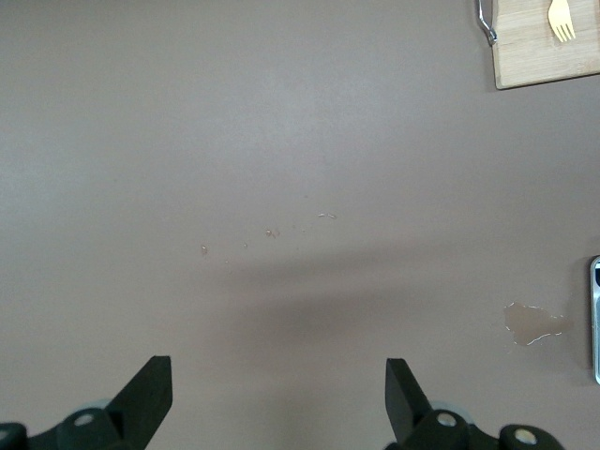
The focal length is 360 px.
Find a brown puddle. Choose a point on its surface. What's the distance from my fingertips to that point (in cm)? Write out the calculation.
Where the fingertips would meet: pixel (280, 366), depth ~ 16.4 cm
Brown puddle: pixel (530, 323), depth ~ 54.8 cm
Forward = object depth - fingertip depth = 54.8 - 16.4 = 38.4 cm
Right of the fingertips ~ 35.6 cm
Down from the fingertips ~ 8.2 cm
Total distance = sqrt(forward**2 + right**2 + down**2) = sqrt(38.4**2 + 35.6**2 + 8.2**2) = 53.0 cm
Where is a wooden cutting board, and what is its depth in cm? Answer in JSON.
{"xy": [530, 55], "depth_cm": 49.1}
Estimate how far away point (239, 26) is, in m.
0.507
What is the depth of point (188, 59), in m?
0.517
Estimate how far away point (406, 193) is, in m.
0.530
